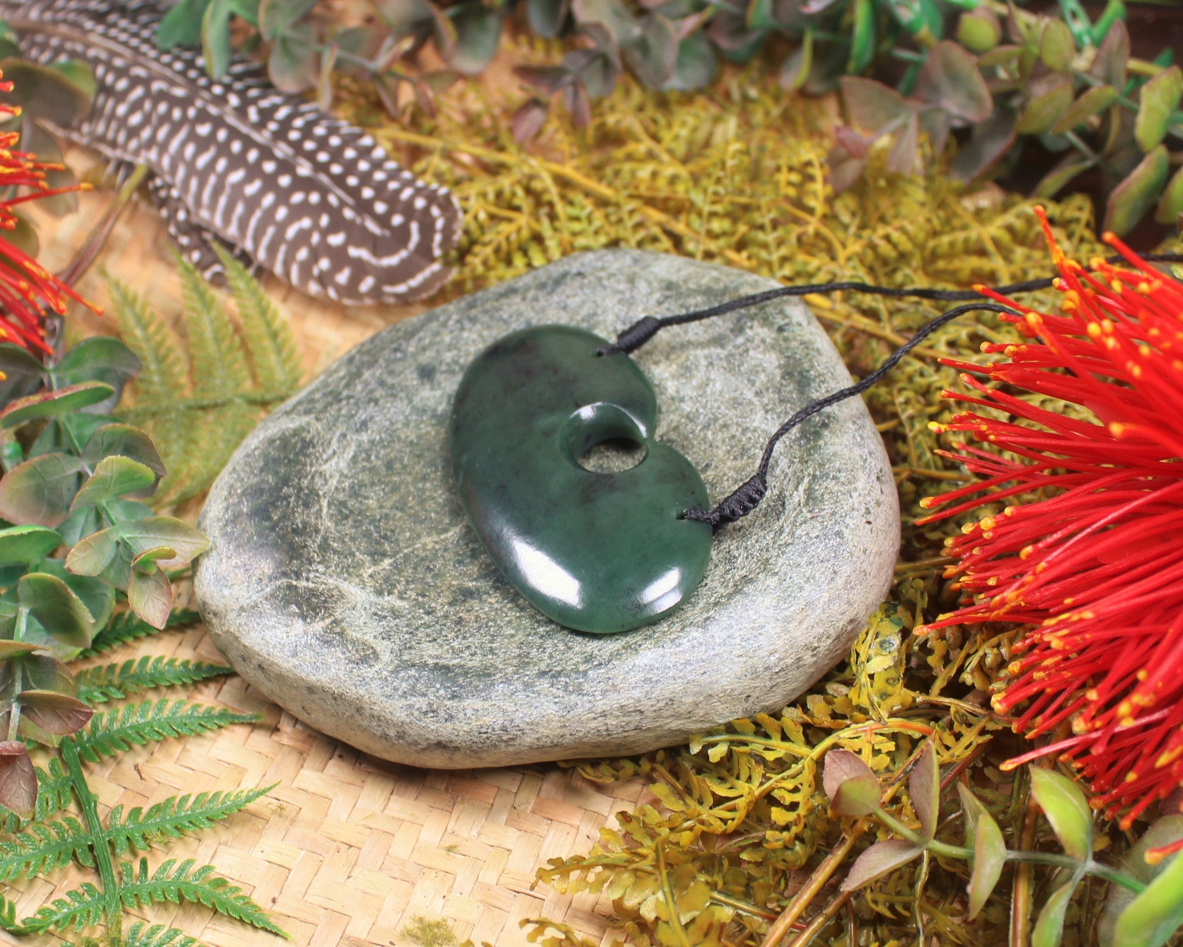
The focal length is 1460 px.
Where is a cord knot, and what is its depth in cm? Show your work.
Pixel: (732, 504)
Endpoints: (696, 522), (767, 484)
Size in the image = √((767 − 696)² + (522 − 484)²) = 81 px
True size ≈ 1.3 cm
Distance = focal length × true size / size in the image = 1460 × 1.3 / 81 = 23.4 cm
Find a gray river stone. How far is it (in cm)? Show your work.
Pixel: (438, 605)
Endpoints: (201, 600), (888, 468)
Size in the image = √((888 − 201)² + (600 − 468)²) = 700 px
True size ≈ 11.2 cm
Distance = focal length × true size / size in the image = 1460 × 11.2 / 700 = 23.4 cm
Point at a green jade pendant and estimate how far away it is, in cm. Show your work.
Pixel: (564, 501)
Endpoints: (500, 340), (647, 622)
Size in the image = √((647 − 500)² + (622 − 340)²) = 318 px
True size ≈ 5.1 cm
Distance = focal length × true size / size in the image = 1460 × 5.1 / 318 = 23.4 cm
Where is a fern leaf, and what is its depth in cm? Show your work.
Pixel: (150, 726)
Endpoints: (67, 738), (257, 717)
Size in the image = √((257 − 67)² + (738 − 717)²) = 191 px
True size ≈ 3.0 cm
Distance = focal length × true size / size in the image = 1460 × 3.0 / 191 = 22.9 cm
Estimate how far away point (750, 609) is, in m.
0.22
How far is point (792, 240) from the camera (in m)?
0.28
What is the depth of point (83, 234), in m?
0.29
